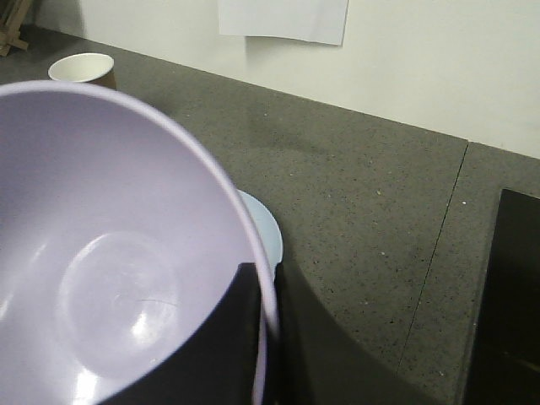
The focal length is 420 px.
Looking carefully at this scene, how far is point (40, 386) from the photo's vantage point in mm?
152

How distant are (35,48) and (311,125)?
0.693 m

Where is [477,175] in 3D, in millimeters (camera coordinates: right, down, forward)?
(314, -19, 632)

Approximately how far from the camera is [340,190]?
60.5cm

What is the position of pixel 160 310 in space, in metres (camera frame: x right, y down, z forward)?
(-0.041, 0.047, 0.161)

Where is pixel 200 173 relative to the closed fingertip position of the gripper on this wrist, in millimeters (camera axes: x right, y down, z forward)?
(-22, -35, 18)

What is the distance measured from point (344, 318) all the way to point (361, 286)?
0.158ft

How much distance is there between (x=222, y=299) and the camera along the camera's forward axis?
0.094 m

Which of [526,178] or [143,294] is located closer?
[143,294]

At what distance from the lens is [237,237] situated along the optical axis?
0.139 meters

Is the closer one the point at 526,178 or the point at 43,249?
the point at 43,249

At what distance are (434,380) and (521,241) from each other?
236 millimetres

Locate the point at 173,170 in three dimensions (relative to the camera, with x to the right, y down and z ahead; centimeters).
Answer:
(-3.3, -0.6, 14.5)

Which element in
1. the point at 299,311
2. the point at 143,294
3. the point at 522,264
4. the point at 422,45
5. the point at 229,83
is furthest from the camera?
the point at 229,83

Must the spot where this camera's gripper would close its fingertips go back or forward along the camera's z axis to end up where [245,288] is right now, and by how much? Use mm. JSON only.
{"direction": "back", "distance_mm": 22}

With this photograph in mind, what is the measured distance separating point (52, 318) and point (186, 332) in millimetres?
53

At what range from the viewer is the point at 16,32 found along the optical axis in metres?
0.948

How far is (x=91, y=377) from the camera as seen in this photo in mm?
158

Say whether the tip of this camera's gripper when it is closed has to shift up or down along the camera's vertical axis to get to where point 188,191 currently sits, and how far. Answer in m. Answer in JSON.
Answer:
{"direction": "up", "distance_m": 0.029}

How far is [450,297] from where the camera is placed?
0.472 m

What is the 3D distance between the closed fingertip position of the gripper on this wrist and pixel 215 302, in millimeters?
38

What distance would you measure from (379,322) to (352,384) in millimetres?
413

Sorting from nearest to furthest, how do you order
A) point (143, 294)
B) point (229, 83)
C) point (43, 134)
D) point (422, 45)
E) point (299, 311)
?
1. point (299, 311)
2. point (43, 134)
3. point (143, 294)
4. point (422, 45)
5. point (229, 83)

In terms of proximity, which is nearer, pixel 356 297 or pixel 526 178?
pixel 356 297

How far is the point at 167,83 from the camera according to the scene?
85.2 centimetres

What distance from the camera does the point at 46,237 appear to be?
163 mm

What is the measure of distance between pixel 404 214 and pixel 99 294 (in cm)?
47.4
